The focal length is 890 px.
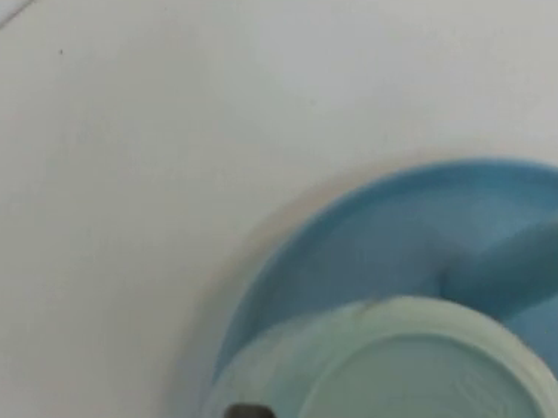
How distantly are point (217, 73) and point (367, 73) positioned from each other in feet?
0.196

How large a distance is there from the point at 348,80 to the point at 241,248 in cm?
8.1

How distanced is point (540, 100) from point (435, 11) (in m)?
0.055

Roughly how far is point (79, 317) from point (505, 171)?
0.172 m

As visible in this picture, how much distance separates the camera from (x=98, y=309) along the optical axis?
336 mm

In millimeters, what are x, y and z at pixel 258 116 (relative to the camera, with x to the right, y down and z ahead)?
(-8, -37, 360)

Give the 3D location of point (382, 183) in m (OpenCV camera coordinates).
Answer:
(0.039, -0.010, 0.344)

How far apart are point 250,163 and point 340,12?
7.4cm

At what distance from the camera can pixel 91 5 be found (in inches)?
14.51

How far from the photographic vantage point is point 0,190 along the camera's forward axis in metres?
0.347

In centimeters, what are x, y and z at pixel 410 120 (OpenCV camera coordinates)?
(5.1, -3.5, 36.2)

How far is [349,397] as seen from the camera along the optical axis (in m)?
0.164

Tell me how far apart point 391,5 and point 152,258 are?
14.2 cm

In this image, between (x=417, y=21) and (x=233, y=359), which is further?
(x=417, y=21)

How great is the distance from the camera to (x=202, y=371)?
332mm

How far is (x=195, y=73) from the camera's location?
36.4 cm

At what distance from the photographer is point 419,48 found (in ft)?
1.214

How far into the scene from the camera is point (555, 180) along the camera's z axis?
0.354 metres

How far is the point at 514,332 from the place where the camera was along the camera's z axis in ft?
1.103
